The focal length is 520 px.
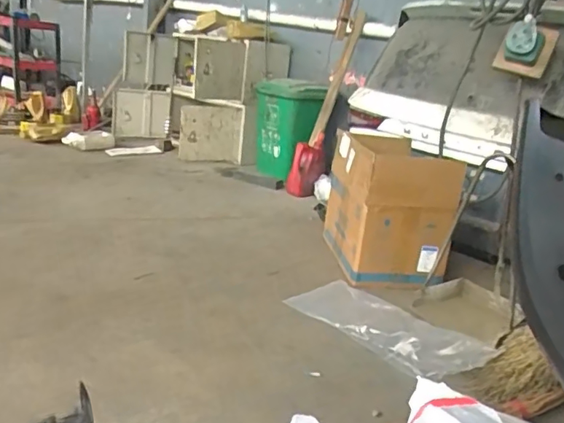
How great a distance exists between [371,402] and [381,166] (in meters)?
0.732

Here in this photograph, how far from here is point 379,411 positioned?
3.943 feet

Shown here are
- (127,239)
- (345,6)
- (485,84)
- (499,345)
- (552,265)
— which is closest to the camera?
(552,265)

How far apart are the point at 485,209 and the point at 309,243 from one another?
0.755 metres

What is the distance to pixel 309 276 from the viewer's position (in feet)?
6.269

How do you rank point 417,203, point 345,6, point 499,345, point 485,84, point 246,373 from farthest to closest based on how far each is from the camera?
1. point 345,6
2. point 485,84
3. point 417,203
4. point 499,345
5. point 246,373

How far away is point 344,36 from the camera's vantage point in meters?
2.808

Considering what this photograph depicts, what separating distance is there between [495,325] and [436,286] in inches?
8.64

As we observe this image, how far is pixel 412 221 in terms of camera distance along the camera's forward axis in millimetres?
1758

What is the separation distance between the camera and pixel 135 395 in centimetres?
115.2

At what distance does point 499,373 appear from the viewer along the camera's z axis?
1.313m

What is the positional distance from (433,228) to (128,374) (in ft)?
3.557

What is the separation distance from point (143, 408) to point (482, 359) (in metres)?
0.848

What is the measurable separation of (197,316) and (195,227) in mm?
746

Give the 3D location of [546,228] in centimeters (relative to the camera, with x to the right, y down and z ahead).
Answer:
(29.6, 1.9, 58.5)

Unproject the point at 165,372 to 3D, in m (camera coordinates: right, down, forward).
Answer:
(-0.280, 0.385, 1.255)

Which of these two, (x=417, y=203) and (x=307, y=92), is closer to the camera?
(x=417, y=203)

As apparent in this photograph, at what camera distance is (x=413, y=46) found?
2.550 metres

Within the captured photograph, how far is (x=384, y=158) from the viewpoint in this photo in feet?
5.356

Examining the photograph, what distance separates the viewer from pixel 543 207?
1.941 feet

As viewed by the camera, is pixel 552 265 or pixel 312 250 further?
pixel 312 250

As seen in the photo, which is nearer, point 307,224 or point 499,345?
point 499,345

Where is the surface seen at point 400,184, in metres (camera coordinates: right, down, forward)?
(0.379, -0.087, 1.674)
